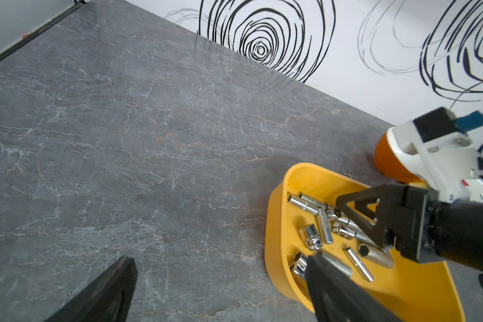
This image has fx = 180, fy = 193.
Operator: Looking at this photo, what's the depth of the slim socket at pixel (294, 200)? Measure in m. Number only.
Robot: 0.288
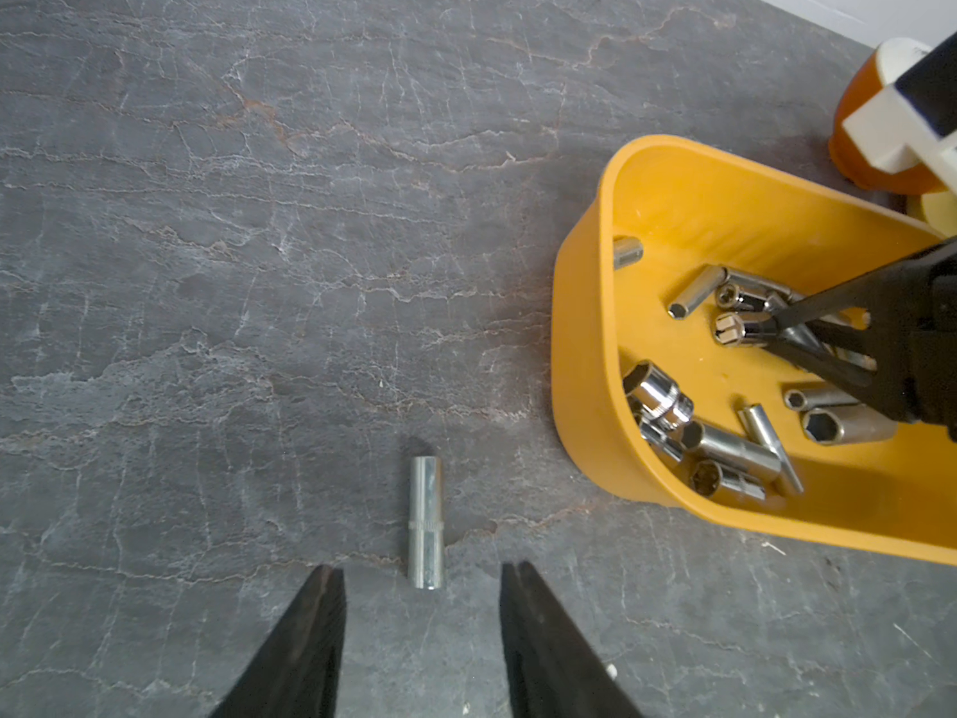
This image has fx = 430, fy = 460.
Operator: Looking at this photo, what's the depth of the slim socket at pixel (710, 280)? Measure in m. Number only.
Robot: 0.257
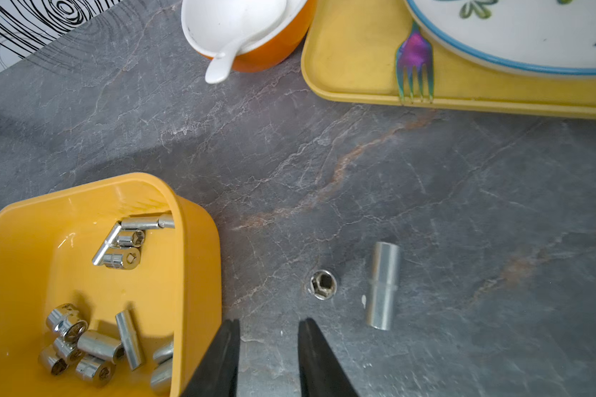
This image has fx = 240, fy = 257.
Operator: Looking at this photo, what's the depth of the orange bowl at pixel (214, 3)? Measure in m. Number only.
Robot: 0.215
